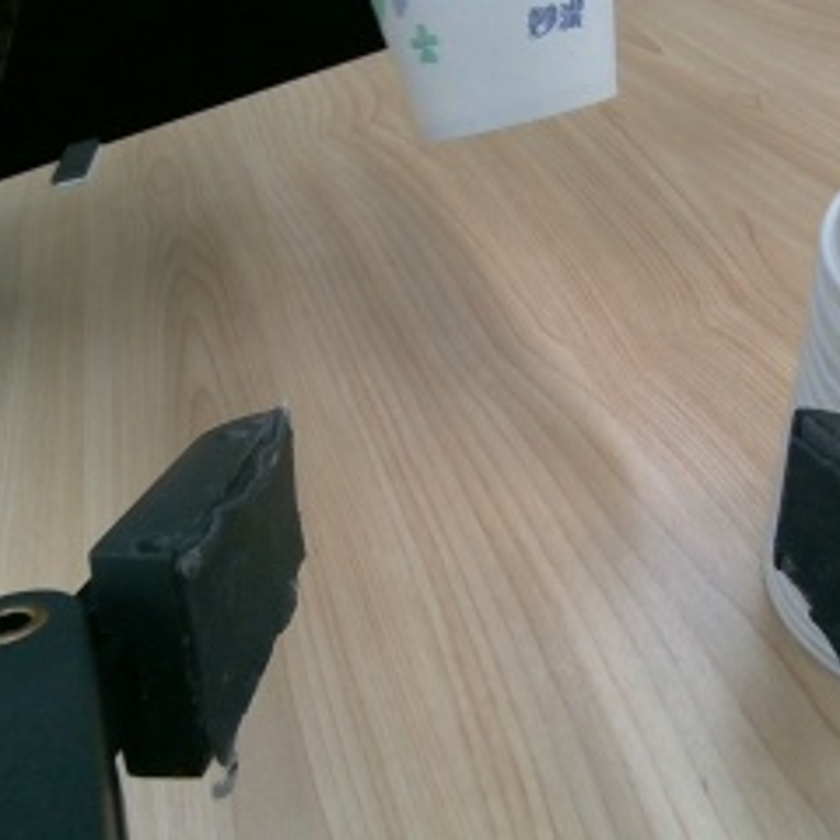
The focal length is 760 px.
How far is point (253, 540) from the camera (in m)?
0.081
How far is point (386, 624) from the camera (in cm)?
20.9
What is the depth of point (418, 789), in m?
0.178
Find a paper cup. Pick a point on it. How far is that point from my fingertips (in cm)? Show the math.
Where the fingertips would meet: at (537, 477), depth ≈ 11.2 cm
Paper cup: at (502, 61), depth ≈ 18.2 cm
Ahead = object depth - fingertip depth = 18.2 - 11.2 = 7.0 cm
Right of the fingertips ≈ -0.3 cm
Down from the fingertips ≈ -9.5 cm
Total distance = sqrt(ahead^2 + right^2 + down^2) = sqrt(7.0^2 + (-0.3)^2 + (-9.5)^2) = 11.8 cm
